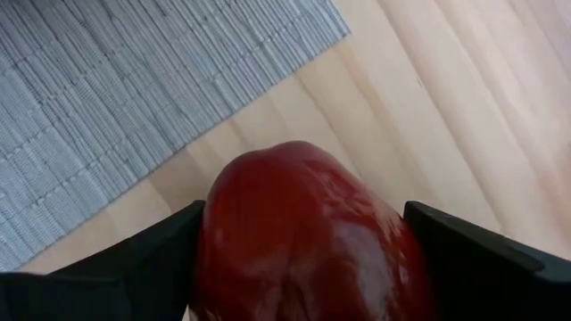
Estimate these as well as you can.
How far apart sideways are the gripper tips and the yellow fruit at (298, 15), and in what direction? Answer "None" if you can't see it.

None

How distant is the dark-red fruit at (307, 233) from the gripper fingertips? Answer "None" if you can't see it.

3.5 cm.

